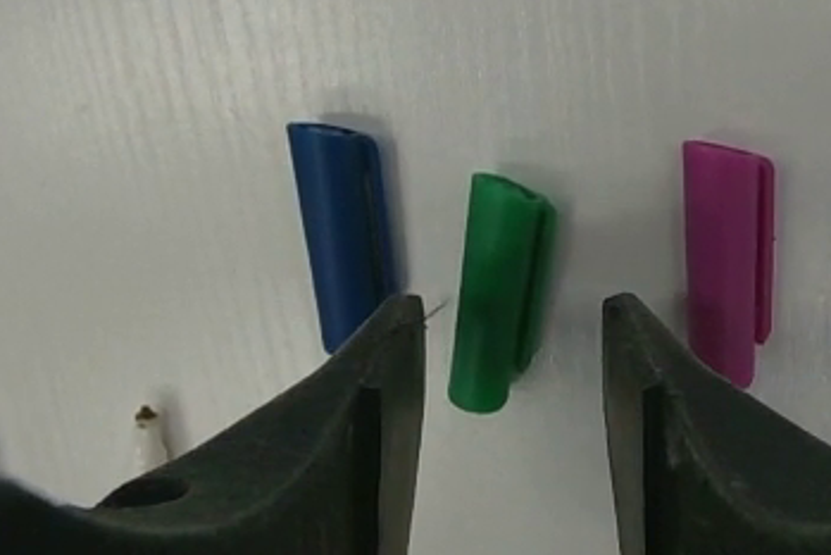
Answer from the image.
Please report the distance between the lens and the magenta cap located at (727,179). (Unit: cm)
14.5
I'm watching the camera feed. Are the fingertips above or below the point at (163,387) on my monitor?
above
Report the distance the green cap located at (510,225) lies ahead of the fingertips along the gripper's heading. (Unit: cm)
1.4
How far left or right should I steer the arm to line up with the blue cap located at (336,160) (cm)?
2.9 to the left
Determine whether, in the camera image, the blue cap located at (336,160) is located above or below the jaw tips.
above
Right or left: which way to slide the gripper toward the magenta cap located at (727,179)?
right
